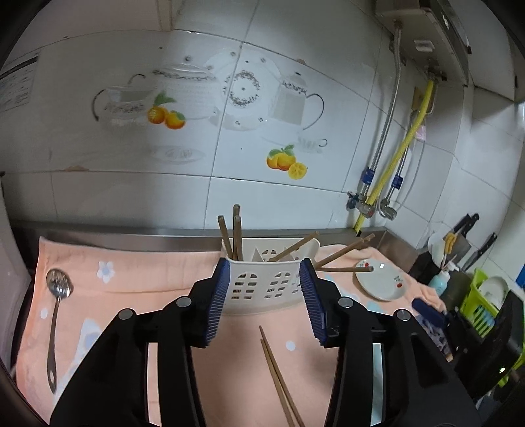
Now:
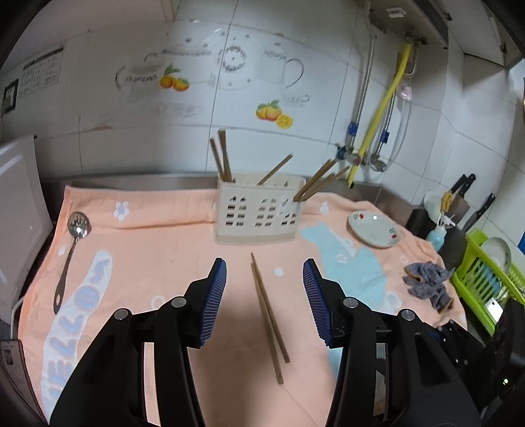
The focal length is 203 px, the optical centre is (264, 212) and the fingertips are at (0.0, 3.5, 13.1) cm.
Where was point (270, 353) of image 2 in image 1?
out of view
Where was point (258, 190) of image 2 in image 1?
[271, 266]
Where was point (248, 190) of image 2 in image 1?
[260, 266]
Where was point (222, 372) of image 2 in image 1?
out of view
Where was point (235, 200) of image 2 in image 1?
[244, 277]
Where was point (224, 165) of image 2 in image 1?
[234, 245]
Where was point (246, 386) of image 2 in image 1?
out of view
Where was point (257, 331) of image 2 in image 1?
[274, 417]
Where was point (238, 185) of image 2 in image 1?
[249, 263]
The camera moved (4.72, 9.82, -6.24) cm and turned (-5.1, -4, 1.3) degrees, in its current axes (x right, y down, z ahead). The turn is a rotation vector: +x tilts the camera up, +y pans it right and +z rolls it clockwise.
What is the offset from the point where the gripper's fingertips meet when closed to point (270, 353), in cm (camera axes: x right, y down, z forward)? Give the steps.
Match in image 1: out of view, so can't triangulate
Depth by eye ≈ 23.8 cm
Right of the camera ≈ 0.9 cm
Down from the camera ≈ 20.1 cm
Offset = (right, down, depth) − fingertips = (0.9, 20.1, 23.8) − (0.0, 3.5, 13.1) = (0.9, 16.6, 10.7) cm
If I closed now, would that point be between the fingertips? no
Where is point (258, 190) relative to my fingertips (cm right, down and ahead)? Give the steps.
Match in image 1: (271, 266)
Lens distortion: small
Corrected for the turn = (271, 266) rotated by (5.1, 4, -1.3) degrees = (286, 247)
Disparity in y = 247 − 190 = 57 px
Pixels from centre = 247 − 212 = 35 px
Depth = (focal length × move down − pixels from centre × move ahead) ÷ disparity = (203 × 9.82 − 35 × (-6.24)) ÷ 57 = (1993.46 − (-218.4)) ÷ 57 = 2211.86 ÷ 57 = 38.8 cm
Right of the camera ≈ -1.3 cm
Down from the camera ≈ -4.2 cm
Offset = (right, down, depth) − fingertips = (-1.3, -4.2, 38.8) − (0.0, 3.5, 13.1) = (-1.3, -7.7, 25.7) cm
If I closed now, would that point be between the fingertips? no
